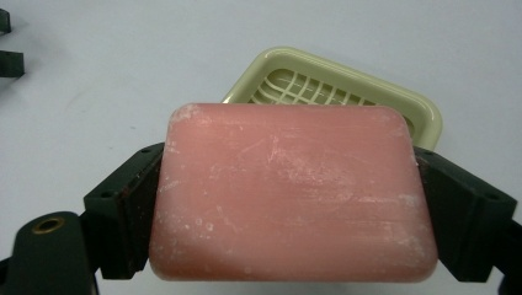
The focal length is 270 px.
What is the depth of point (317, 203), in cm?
6.8
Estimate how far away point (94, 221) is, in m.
0.064
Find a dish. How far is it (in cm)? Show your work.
Location: (344, 84)
Opposite edges: (244, 71), (440, 117)
Apparent size = √((440 - 244)² + (117 - 71)²) = 201 px
Real size ≈ 12.1 cm
Depth = focal length × real size / apparent size = 270 × 12.1 / 201 = 16.3 cm
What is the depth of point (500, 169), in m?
0.164
